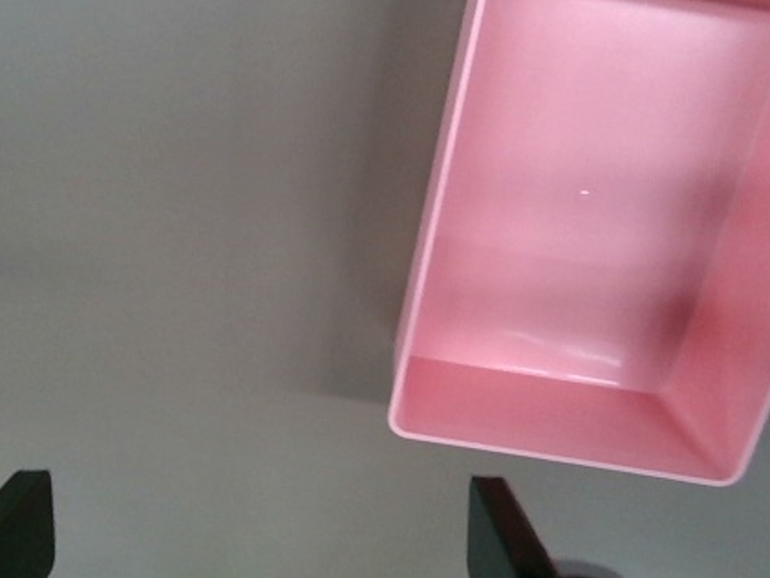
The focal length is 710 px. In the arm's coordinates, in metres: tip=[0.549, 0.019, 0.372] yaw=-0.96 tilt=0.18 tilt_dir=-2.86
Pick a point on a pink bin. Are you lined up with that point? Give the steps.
Pink bin: at (664, 119)
Going straight down, the gripper lands at: (323, 168)
Error right in the picture ≈ 0.242 m
Error up in the picture ≈ 0.034 m
Picture right, in the arm's axes = (cos(yaw), sin(yaw)) = (cos(-0.96), sin(-0.96)) = (0.574, -0.819)
Picture up, in the arm's axes = (-sin(yaw), cos(yaw)) = (0.819, 0.574)
Move = error right × picture right + error up × picture up = 0.242 × (0.574, -0.819) + 0.034 × (0.819, 0.574) = (0.167, -0.179) m
Goal = tip + move = (0.549, 0.019) + (0.167, -0.179) = (0.716, -0.160) m
Length of the move = √(0.167² + (-0.179)²) = 0.245 m
Lined up (within 0.02 m)? 0.245 ≥ 0.02, so no
